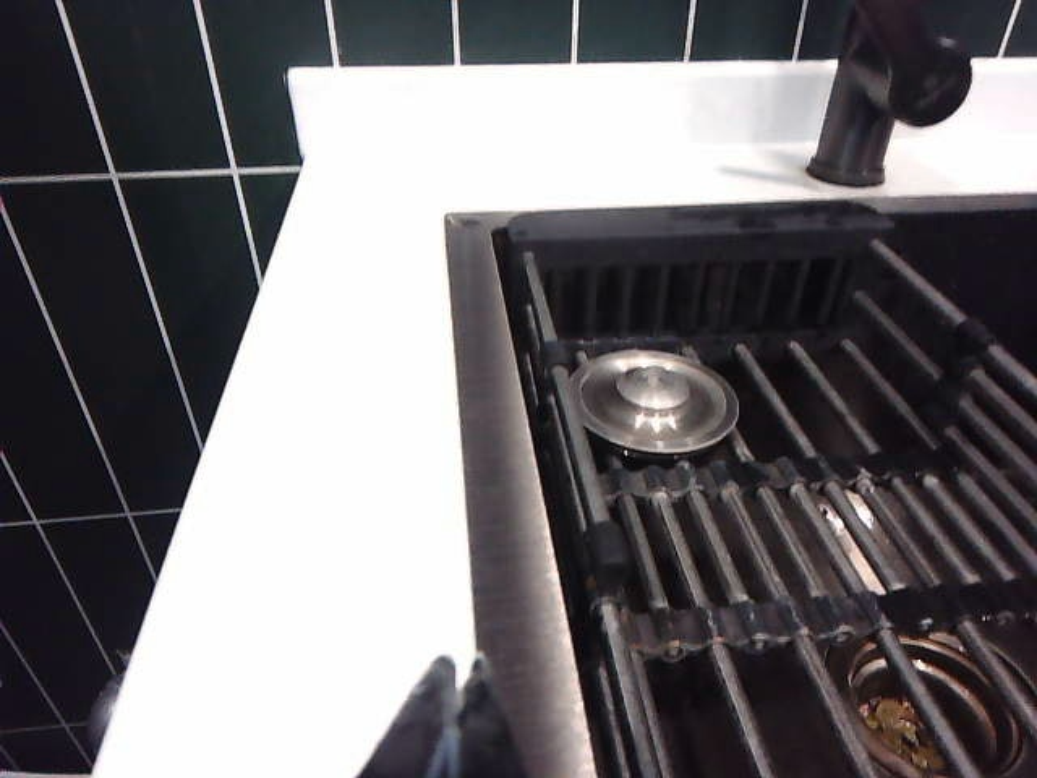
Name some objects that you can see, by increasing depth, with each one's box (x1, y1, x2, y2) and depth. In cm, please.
metal sink stopper: [570, 350, 739, 455]; 35.7 cm
black faucet: [807, 0, 972, 186]; 38.3 cm
stainless steel sink: [446, 196, 1037, 778]; 44.4 cm

